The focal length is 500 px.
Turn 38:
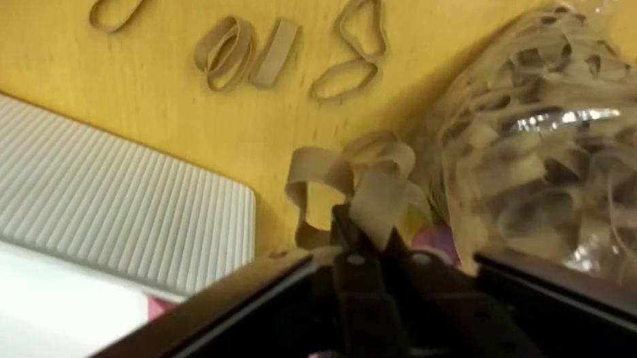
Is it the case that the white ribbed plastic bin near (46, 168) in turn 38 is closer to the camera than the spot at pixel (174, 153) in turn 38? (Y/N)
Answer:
Y
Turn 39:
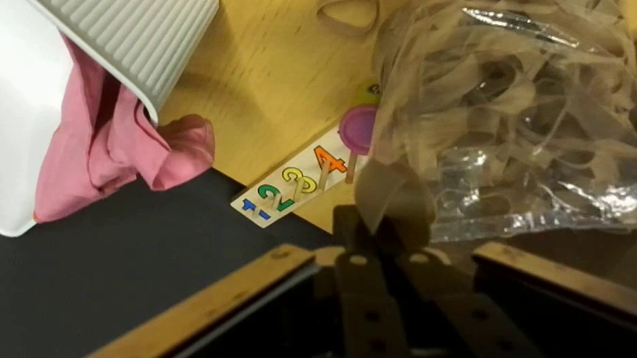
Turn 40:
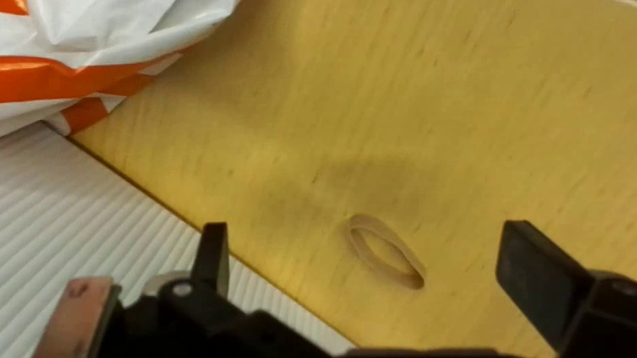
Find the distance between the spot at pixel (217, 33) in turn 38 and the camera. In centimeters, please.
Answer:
Approx. 36.8 centimeters
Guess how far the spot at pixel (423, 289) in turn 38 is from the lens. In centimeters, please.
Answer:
Approx. 11.4 centimeters
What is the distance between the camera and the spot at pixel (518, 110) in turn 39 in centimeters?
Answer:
Approx. 21.6 centimeters
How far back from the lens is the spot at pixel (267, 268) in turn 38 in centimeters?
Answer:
Approx. 12.1 centimeters
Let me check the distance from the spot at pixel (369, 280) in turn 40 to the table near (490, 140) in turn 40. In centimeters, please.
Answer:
Approx. 10.9 centimeters
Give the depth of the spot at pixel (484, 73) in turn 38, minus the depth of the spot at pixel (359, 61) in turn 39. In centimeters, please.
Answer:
-9.9 centimeters
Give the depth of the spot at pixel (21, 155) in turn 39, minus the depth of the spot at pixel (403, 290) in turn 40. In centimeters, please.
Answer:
18.1 centimeters
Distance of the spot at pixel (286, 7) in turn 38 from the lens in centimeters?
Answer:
Approx. 35.9 centimeters
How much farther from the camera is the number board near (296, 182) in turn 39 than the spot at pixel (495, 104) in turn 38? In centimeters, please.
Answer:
23.4 centimeters
